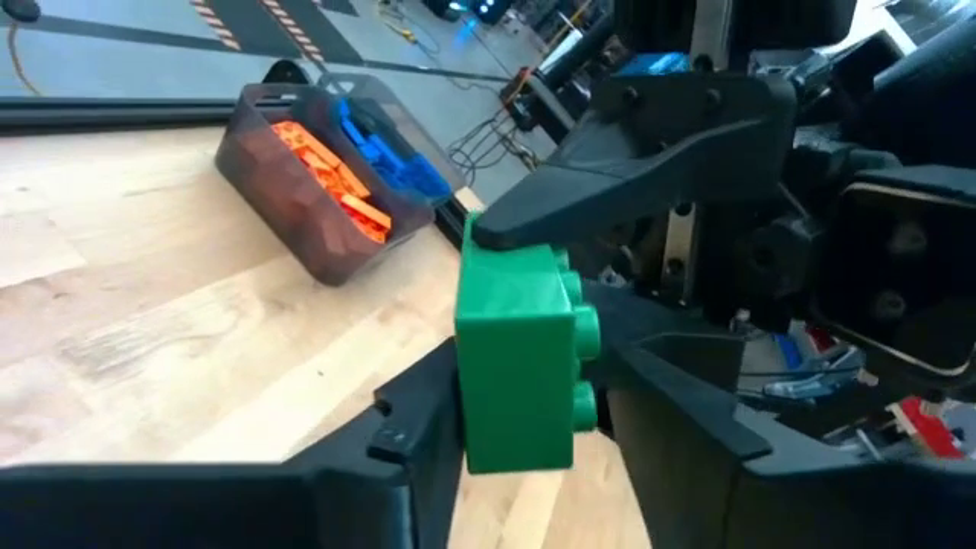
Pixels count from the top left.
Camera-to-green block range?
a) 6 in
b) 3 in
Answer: b
